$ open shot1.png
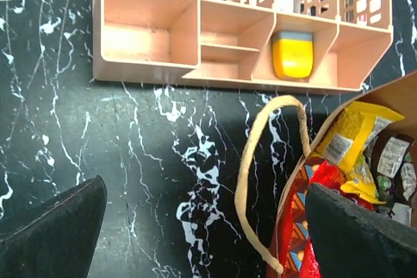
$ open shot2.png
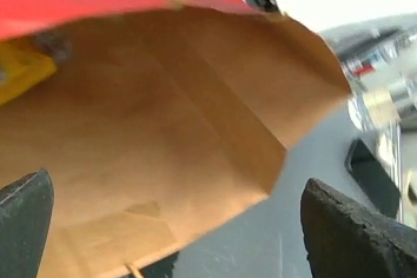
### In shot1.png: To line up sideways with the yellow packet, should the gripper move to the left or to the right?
right

